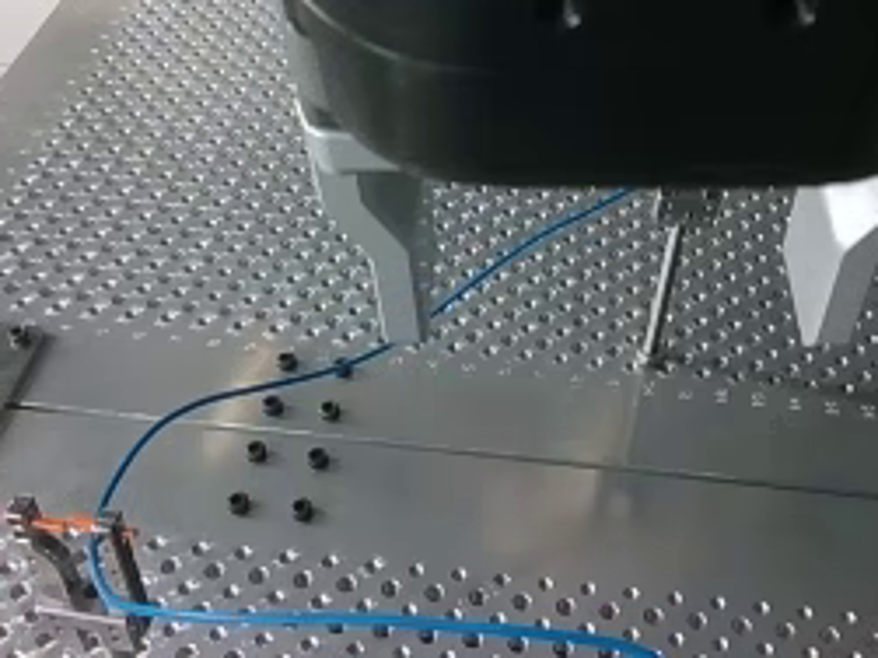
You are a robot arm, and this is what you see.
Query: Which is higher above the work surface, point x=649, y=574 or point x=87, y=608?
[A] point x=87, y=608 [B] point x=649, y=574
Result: A
